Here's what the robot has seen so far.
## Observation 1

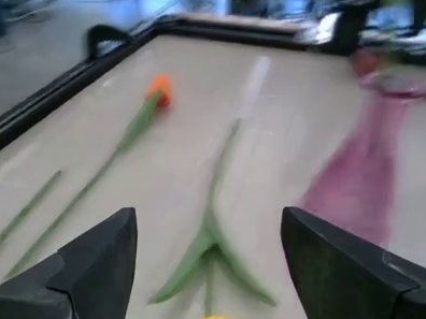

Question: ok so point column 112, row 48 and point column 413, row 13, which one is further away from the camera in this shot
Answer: Probably point column 112, row 48.

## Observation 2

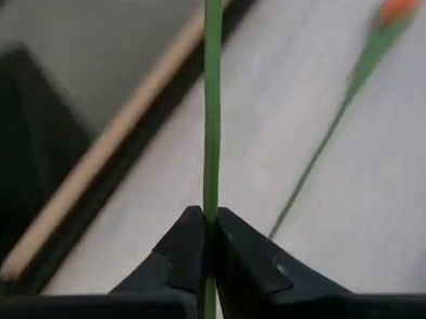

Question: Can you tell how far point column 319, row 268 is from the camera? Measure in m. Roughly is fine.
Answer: Around 0.30 meters.

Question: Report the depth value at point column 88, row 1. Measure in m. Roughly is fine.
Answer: Depth: 1.48 meters.

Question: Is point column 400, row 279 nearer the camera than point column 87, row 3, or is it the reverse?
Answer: point column 400, row 279

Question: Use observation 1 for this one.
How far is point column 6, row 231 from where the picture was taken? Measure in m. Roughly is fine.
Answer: Looks like 0.30 meters.

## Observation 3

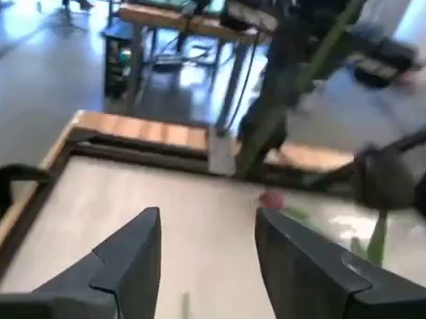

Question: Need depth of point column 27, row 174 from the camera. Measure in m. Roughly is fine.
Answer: It's 0.54 meters away.

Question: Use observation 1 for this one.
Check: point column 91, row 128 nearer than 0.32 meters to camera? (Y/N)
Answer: N

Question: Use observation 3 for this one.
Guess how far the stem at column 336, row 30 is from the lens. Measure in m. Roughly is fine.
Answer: Roughly 0.35 meters from the viewpoint.

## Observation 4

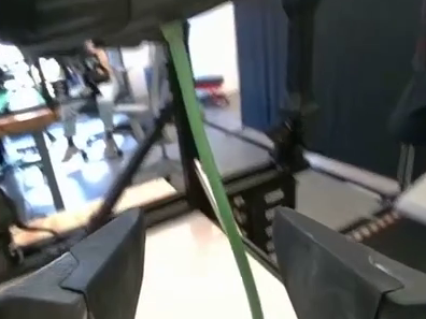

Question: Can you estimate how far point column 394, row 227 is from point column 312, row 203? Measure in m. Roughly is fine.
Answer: Best guess: 0.50 meters.

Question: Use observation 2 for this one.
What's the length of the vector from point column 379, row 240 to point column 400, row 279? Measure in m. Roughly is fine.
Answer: roughly 0.03 meters

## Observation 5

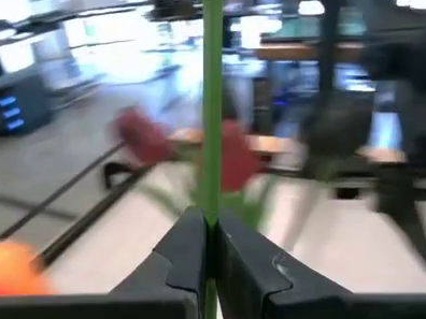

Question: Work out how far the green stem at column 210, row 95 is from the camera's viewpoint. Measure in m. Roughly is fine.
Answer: The depth is 0.09 meters.

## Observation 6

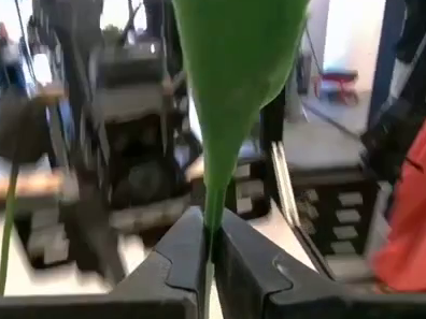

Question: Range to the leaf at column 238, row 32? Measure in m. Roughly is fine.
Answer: Roughly 0.08 meters from the viewpoint.

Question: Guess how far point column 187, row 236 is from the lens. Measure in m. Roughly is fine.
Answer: Roughly 0.08 meters.

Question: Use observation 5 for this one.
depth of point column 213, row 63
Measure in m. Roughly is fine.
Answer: Depth: 0.09 meters.

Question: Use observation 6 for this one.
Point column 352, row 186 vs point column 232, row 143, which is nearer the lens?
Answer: It's point column 232, row 143.

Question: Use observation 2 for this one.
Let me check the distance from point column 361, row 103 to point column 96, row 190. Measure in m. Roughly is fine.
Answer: Estimated: 0.27 meters.

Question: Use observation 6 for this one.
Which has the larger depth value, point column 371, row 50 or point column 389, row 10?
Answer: point column 371, row 50

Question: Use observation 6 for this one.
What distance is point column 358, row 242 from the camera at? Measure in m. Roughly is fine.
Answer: Looks like 0.79 meters.

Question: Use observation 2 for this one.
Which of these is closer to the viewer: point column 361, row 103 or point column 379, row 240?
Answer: Point column 379, row 240.

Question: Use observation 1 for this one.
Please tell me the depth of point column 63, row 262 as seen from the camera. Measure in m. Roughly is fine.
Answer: I'd say 0.07 meters.

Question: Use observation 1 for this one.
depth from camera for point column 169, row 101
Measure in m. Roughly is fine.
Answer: The camera is 0.47 meters from point column 169, row 101.

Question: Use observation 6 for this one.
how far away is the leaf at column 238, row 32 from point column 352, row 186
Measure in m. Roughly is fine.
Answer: My estimate is 0.73 meters.

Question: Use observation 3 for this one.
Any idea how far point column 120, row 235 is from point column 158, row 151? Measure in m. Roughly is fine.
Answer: They're about 0.65 meters apart.

